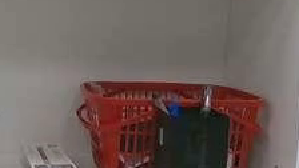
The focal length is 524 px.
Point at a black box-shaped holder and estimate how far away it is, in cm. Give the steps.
Position in the image: (187, 157)
Endpoints: (155, 156), (225, 161)
Apparent span = sqrt((225 - 155)^2 + (161 - 156)^2) = 70 px
Actual span ≈ 8.4 cm
Depth = focal length * actual span / apparent span = 524 * 8.4 / 70 = 62.9 cm
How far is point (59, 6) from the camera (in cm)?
81.8
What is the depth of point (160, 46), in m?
0.86
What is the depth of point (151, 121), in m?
0.68
